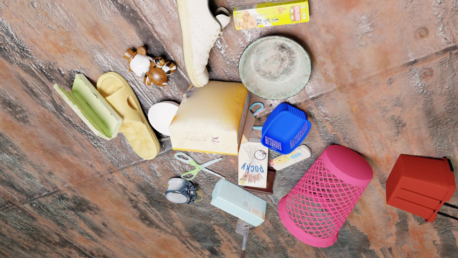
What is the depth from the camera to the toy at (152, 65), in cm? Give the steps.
Edge pixels: (123, 55), (168, 78)
Actual span across the view ~ 11.9 cm
Span in pixels = sqrt((168 - 123)**2 + (78 - 55)**2) = 51 px
Focal length ~ 330 px
Distance from the camera = focal length * actual span / span in pixels = 330 * 11.9 / 51 = 77.0 cm
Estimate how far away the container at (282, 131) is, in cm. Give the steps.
Edge pixels: (297, 107), (273, 150)
Actual span across the view ~ 12.0 cm
Span in pixels = sqrt((297 - 273)**2 + (150 - 107)**2) = 49 px
Distance from the camera = focal length * actual span / span in pixels = 330 * 12.0 / 49 = 80.8 cm
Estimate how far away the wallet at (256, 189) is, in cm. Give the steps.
Edge pixels: (243, 186), (272, 192)
Actual span across the view ~ 9.0 cm
Span in pixels = sqrt((272 - 243)**2 + (192 - 186)**2) = 30 px
Distance from the camera = focal length * actual span / span in pixels = 330 * 9.0 / 30 = 99.0 cm
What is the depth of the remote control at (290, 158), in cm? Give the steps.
Edge pixels: (271, 166), (309, 148)
Actual span across the view ~ 11.6 cm
Span in pixels = sqrt((309 - 271)**2 + (166 - 148)**2) = 42 px
Distance from the camera = focal length * actual span / span in pixels = 330 * 11.6 / 42 = 91.1 cm
